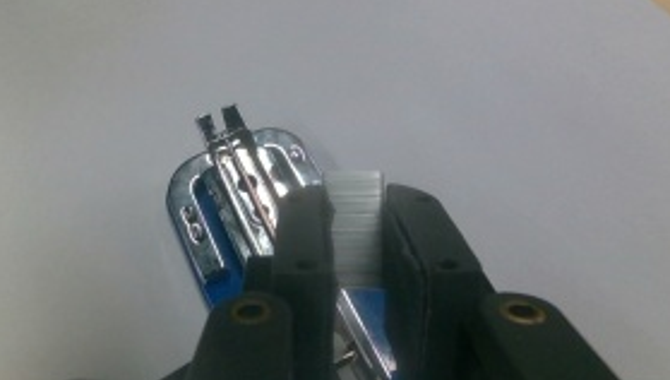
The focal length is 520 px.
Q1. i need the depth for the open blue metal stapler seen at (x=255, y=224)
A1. Approximately 161 mm.

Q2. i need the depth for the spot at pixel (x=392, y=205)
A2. Approximately 95 mm.

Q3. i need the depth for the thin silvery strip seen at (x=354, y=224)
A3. Approximately 96 mm.

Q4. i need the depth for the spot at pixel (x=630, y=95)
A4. Approximately 221 mm.

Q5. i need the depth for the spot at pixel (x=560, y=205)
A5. Approximately 197 mm.

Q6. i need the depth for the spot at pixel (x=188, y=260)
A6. Approximately 186 mm.

